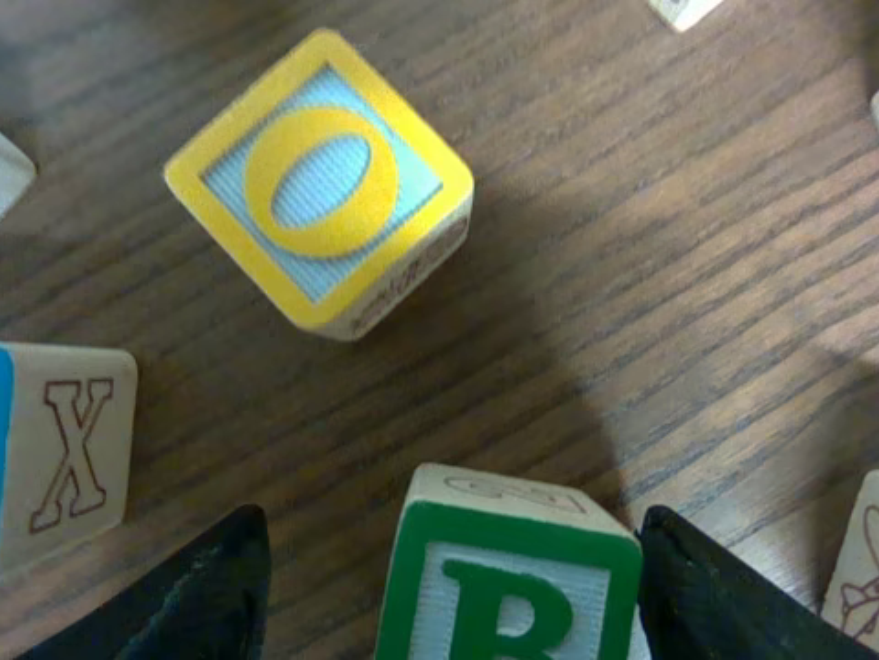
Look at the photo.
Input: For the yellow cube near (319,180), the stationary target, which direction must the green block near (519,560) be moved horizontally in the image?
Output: left
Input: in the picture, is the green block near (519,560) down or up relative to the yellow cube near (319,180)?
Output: down
